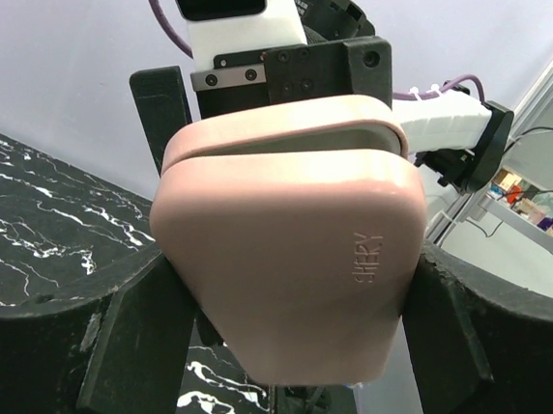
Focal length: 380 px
- Quick one: is the pink case located at (291,234) under 3 centimeters wide?
[1] No [2] Yes
- 1
- camera to the pink case located at (291,234) distance pls
[1] 12.9 centimeters [2] 18.4 centimeters [3] 26.1 centimeters [4] 9.1 centimeters
- 4
